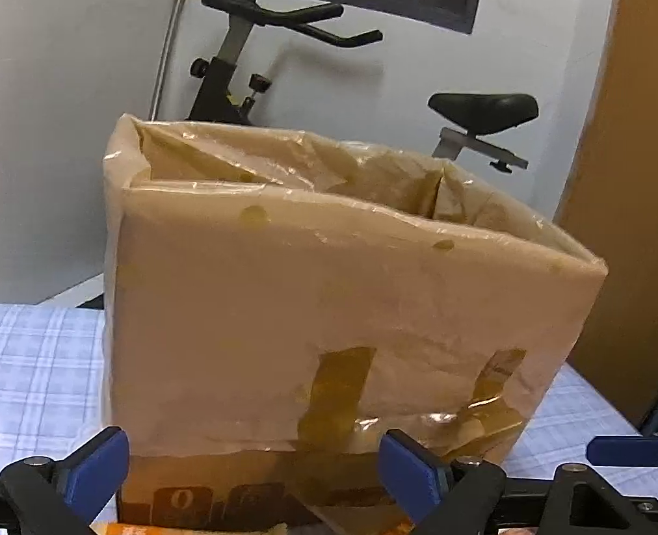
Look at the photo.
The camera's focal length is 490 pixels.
the spot at pixel (515,54) depth value: 109.7 centimetres.
point-to-point distance the spot at pixel (161,311)–the spot at pixel (515,54): 120.8 centimetres.
depth reading for the spot at pixel (66,35): 101.2 centimetres.
